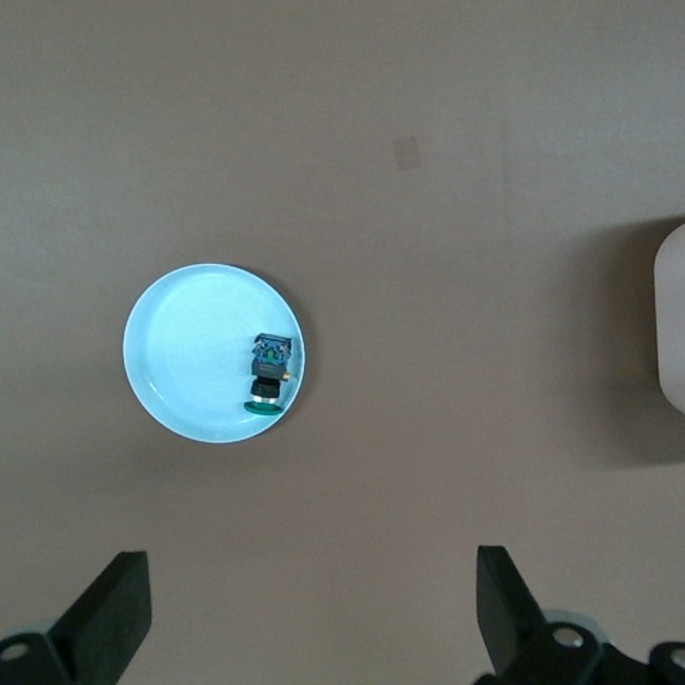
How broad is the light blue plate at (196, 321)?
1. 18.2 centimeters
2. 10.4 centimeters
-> 1
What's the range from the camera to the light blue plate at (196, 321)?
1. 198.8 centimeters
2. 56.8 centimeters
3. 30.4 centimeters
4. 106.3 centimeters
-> 2
